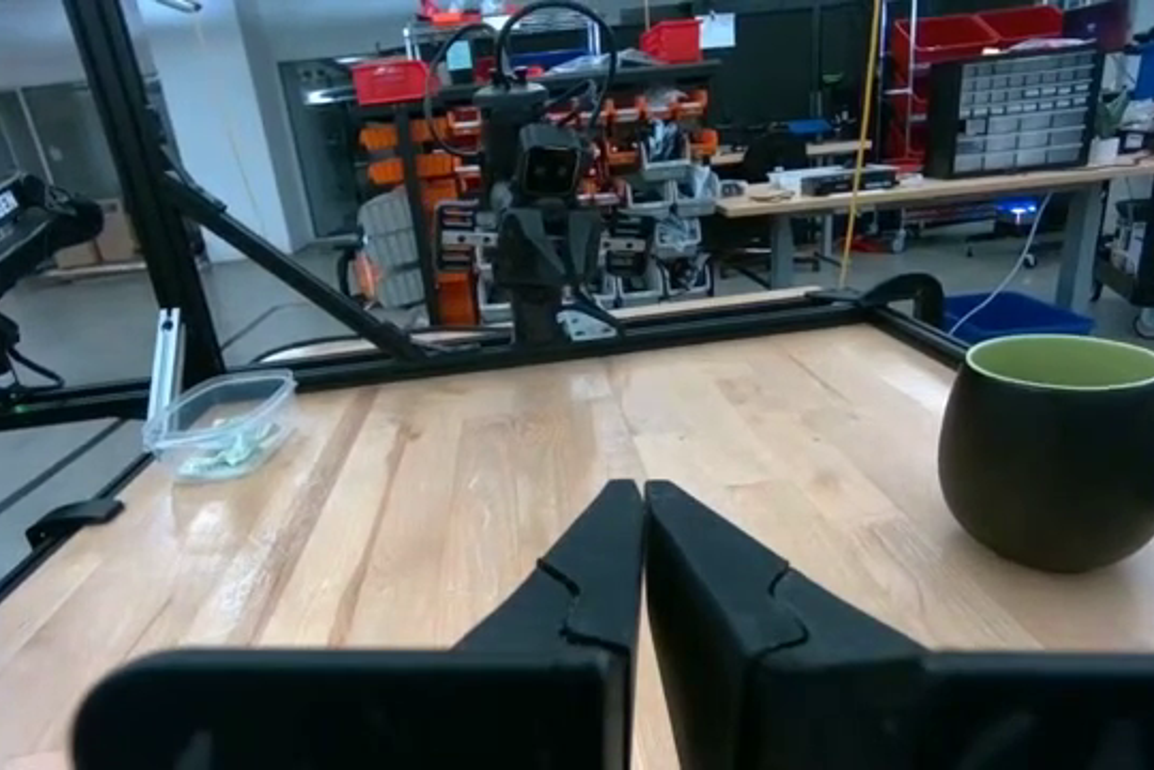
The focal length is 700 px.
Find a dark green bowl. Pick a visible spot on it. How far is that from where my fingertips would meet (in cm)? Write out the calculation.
Where the fingertips would meet: pixel (630, 505), depth ≈ 10.9 cm
Dark green bowl: pixel (1063, 450), depth ≈ 32.0 cm
Forward = object depth − fingertip depth = 32.0 − 10.9 = 21.1 cm
Right of the fingertips ≈ 22.2 cm
Down from the fingertips ≈ 1.1 cm
Straight-line distance = √(forward² + right² + down²) = √(21.1² + 22.2² + 1.1²) = 30.6 cm
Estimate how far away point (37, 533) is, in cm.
49.0
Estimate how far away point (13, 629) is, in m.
0.392
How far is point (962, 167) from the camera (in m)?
2.204
